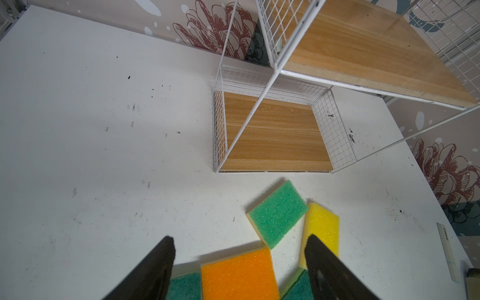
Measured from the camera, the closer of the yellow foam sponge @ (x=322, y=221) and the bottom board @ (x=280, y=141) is the yellow foam sponge.
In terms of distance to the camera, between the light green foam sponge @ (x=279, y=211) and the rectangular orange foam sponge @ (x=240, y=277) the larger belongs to the light green foam sponge.
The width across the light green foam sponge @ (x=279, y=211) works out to 6.9 centimetres.
